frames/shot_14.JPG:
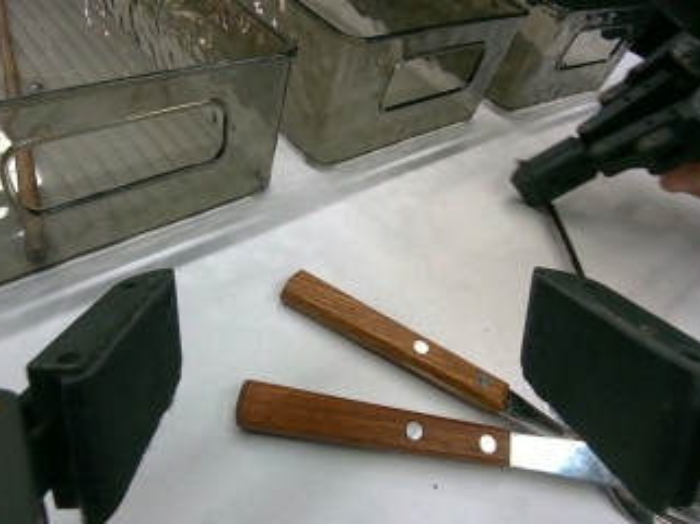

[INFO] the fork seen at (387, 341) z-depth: 19 centimeters.
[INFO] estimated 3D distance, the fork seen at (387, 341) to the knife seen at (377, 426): 4 centimeters.
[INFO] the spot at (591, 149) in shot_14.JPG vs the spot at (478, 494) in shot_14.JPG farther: The spot at (591, 149) in shot_14.JPG.
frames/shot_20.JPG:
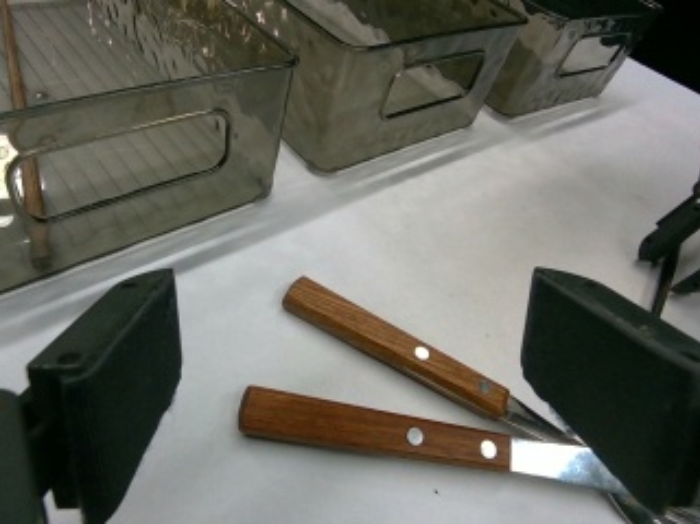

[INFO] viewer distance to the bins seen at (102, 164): 21 centimeters.
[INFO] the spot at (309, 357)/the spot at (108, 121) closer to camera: The spot at (108, 121).
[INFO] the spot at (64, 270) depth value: 19 centimeters.
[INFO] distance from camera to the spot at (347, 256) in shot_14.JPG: 23 centimeters.
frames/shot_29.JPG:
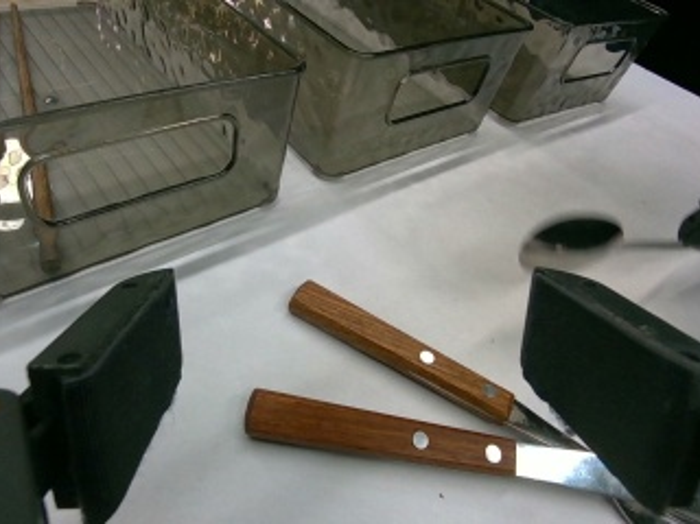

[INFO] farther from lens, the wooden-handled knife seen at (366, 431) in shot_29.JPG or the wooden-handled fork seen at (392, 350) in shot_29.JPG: The wooden-handled fork.
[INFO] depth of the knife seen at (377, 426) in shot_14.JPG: 17 centimeters.
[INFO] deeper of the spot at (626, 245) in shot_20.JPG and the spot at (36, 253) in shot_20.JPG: The spot at (626, 245) in shot_20.JPG.
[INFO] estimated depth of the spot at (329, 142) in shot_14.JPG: 26 centimeters.
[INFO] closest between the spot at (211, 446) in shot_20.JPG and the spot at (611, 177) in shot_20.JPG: The spot at (211, 446) in shot_20.JPG.
